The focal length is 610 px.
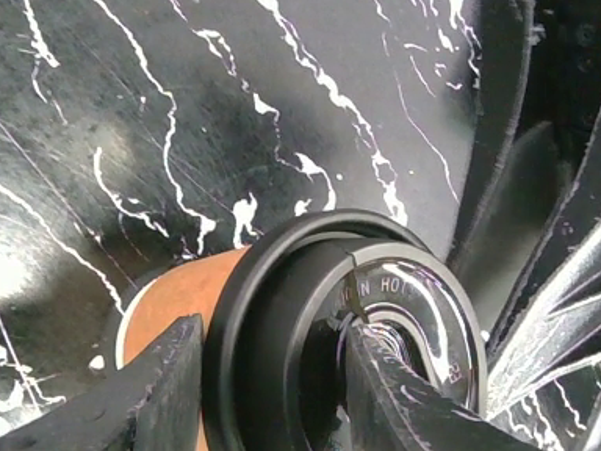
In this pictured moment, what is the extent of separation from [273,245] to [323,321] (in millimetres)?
22

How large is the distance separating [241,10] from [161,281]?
0.121m

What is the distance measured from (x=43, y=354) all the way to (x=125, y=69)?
0.105 meters

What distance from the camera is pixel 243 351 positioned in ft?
0.451

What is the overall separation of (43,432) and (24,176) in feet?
0.467

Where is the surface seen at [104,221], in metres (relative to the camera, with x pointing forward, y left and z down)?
(0.214, 0.070, -0.001)

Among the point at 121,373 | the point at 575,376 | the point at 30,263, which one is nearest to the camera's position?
the point at 121,373

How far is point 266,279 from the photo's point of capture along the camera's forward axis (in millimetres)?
146

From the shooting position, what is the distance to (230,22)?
25.4 cm

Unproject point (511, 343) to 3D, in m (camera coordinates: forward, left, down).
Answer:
(0.173, -0.060, 0.034)

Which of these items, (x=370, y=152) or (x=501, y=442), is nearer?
(x=501, y=442)

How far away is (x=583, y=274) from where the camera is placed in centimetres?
17.3

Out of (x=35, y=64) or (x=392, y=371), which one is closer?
(x=392, y=371)

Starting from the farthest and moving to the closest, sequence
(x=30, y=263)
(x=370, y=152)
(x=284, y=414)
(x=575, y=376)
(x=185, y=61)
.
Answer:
(x=575, y=376)
(x=370, y=152)
(x=185, y=61)
(x=30, y=263)
(x=284, y=414)

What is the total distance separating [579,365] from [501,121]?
78 millimetres

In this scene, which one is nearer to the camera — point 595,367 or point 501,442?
point 501,442

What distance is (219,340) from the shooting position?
0.445ft

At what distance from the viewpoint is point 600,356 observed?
0.185 metres

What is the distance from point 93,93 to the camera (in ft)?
0.706

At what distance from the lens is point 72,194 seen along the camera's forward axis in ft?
0.682

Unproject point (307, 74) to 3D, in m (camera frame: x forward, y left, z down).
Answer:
(0.278, -0.003, -0.068)

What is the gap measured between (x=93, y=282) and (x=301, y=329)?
10.5cm

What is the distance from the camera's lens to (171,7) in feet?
0.777
